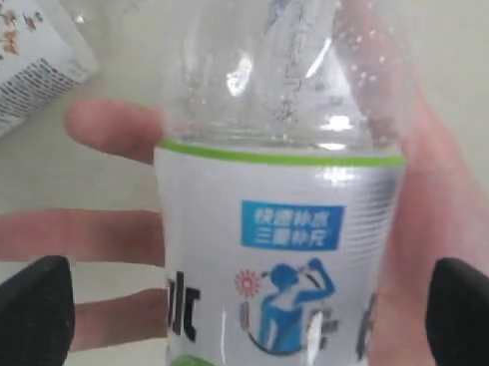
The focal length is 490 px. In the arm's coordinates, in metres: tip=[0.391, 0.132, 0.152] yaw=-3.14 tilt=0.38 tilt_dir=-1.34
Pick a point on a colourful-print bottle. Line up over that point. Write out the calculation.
Colourful-print bottle: pixel (22, 35)
Spot straight below the gripper: (272, 216)
Offset right in the image ≈ -0.123 m
Offset up in the image ≈ 0.091 m
Image right, in the arm's axes = (cos(yaw), sin(yaw)) = (cos(-3.14), sin(-3.14)) = (-1.000, -0.002)
Image up, in the arm's axes = (-sin(yaw), cos(yaw)) = (0.002, -1.000)
Move = offset right × image right + offset up × image up = -0.123 × (-1.000, -0.002) + 0.091 × (0.002, -1.000) = (0.123, -0.091) m
New position = tip + move = (0.391, 0.132) + (0.123, -0.091) = (0.514, 0.041) m
Length of the move = √(0.123² + (-0.091)²) = 0.153 m
Lined up before moving (within 0.02 m)? 0.153 ≥ 0.02, so no
